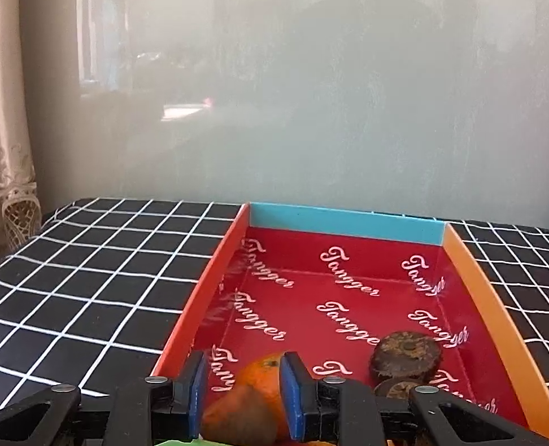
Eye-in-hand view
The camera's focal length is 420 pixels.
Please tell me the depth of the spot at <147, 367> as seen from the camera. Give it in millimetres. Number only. 232
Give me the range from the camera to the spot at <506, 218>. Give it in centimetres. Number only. 52.5
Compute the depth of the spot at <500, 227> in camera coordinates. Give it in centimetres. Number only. 48.0
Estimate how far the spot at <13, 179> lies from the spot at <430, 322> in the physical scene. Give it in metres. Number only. 0.530
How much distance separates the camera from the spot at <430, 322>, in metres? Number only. 0.288
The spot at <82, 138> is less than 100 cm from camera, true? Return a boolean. true
